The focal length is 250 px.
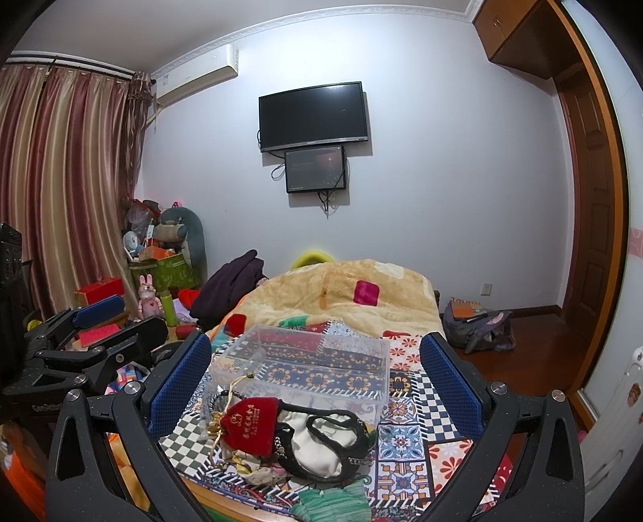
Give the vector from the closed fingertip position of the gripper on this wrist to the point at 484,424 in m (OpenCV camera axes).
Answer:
(0.054, 0.015, -0.075)

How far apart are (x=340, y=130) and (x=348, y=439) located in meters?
1.574

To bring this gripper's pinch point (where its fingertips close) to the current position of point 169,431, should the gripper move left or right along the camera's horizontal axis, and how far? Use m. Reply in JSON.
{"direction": "left", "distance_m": 0.053}

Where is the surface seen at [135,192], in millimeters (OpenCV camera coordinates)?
(-1687, -696, 1833)

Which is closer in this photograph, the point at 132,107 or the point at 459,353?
the point at 459,353

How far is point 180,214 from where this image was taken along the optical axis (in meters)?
1.764

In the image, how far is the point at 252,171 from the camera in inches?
65.50

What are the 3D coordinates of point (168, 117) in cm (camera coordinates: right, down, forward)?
(-133.8, -136.8, 168.4)

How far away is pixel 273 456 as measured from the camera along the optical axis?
0.736ft

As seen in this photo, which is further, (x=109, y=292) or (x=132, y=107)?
(x=132, y=107)

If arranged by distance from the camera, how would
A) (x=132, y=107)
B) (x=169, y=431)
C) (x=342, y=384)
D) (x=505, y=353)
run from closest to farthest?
(x=169, y=431) < (x=342, y=384) < (x=505, y=353) < (x=132, y=107)

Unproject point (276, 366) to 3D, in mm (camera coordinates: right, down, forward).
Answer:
(-73, 193, 448)

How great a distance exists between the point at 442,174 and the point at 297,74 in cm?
124.3

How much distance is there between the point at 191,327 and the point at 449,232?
1611 mm

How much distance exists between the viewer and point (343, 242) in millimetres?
1666

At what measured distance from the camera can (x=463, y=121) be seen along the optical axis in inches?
49.29

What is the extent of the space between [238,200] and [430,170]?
4.467 ft

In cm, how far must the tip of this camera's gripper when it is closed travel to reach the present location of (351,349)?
33.1

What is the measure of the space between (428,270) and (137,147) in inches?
106.16

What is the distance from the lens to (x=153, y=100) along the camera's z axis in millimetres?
1634

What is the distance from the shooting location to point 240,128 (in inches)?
62.78

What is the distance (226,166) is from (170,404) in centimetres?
191.4

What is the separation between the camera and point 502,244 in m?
1.401

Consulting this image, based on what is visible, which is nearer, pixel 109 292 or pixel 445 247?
pixel 109 292

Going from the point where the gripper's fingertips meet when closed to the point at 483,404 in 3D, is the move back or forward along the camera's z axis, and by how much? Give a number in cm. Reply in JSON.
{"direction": "back", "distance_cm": 7.1}

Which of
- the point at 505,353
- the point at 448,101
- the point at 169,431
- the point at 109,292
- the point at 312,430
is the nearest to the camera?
the point at 169,431

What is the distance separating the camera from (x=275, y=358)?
47.7 centimetres
